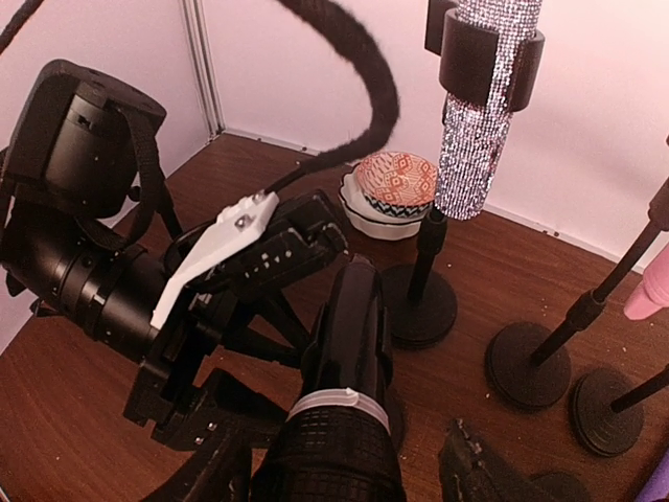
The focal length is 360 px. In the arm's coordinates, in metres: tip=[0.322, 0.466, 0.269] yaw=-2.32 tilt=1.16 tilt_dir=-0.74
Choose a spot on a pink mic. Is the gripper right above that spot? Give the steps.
Pink mic: pixel (635, 309)
Where the gripper would land: (345, 438)
Error right in the image ≈ 0.198 m
Error up in the image ≈ 0.069 m
Image right, in the arm's axes = (cos(yaw), sin(yaw)) = (cos(-2.32), sin(-2.32)) = (-0.681, -0.732)
Image up, in the arm's axes = (-sin(yaw), cos(yaw)) = (0.732, -0.681)
Move = error right * image right + error up * image up = 0.198 * (-0.681, -0.732) + 0.069 * (0.732, -0.681) = (-0.084, -0.192) m
New position = tip + move = (0.322, 0.466) + (-0.084, -0.192) = (0.238, 0.274) m
Length of the move = sqrt((-0.084)^2 + (-0.192)^2) = 0.210 m
Lined up (within 0.02 m)? 0.210 >= 0.02, so no
